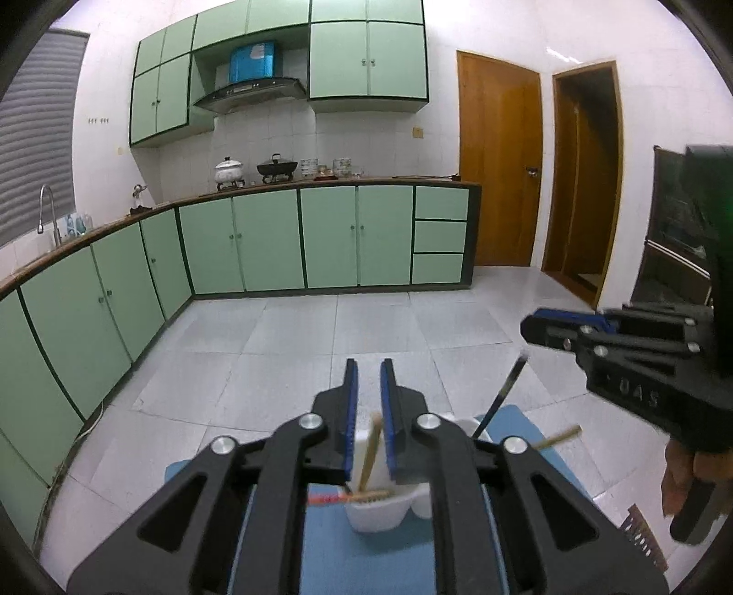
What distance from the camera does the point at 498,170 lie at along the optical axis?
215.7 cm

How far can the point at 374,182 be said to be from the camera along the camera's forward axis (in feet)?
5.47

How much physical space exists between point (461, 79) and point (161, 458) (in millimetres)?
3142

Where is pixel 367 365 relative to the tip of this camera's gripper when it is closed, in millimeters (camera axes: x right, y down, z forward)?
(-5, 274, 1183)

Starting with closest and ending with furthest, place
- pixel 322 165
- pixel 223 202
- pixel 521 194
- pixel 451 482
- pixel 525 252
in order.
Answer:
pixel 451 482
pixel 223 202
pixel 322 165
pixel 521 194
pixel 525 252

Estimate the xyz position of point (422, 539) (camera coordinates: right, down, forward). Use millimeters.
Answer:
(63, 280, 235)

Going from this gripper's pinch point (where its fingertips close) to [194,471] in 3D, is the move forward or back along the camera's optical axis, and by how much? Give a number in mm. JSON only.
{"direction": "back", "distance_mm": 81}

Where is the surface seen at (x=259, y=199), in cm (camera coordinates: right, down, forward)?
(-72.1, -66.0, 167.0)

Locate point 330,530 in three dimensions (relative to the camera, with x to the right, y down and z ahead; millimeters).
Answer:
(-46, 273, 247)

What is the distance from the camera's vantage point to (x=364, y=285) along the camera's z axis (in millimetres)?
1996

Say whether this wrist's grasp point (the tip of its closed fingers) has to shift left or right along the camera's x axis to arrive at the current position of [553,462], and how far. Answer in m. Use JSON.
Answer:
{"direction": "right", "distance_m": 0.277}

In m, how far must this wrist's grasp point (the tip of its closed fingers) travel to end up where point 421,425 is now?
0.06

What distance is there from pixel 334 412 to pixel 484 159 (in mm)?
2615

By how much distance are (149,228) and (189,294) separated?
68.1 centimetres

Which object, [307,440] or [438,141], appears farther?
[438,141]

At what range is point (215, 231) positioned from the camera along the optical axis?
5.697 feet

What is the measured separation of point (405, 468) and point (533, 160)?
2.92 metres

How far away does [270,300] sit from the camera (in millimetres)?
1933

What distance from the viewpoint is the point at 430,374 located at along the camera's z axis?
1246 millimetres

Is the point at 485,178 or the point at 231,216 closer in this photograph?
the point at 231,216

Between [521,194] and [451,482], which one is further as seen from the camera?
[521,194]

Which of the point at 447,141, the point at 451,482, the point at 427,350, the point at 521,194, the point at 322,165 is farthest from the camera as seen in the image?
the point at 521,194

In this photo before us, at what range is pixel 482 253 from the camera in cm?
251.8

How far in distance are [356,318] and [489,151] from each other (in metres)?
1.87

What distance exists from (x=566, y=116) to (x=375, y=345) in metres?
2.73

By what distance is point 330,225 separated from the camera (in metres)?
1.78

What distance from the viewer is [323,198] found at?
5.577 ft
